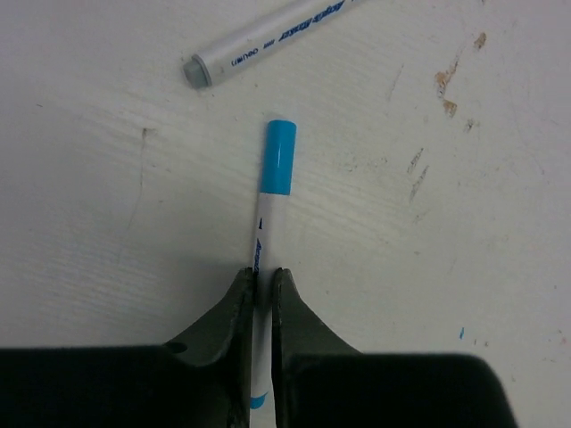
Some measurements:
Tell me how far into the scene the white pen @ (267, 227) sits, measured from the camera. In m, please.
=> Approximately 0.148 m.
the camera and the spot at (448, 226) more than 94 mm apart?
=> Yes.
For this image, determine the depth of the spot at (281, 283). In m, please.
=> Approximately 0.122 m.
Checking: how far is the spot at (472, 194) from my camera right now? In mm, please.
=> Approximately 179 mm.
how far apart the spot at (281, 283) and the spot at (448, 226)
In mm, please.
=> Approximately 102 mm.
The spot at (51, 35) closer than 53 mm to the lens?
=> No.
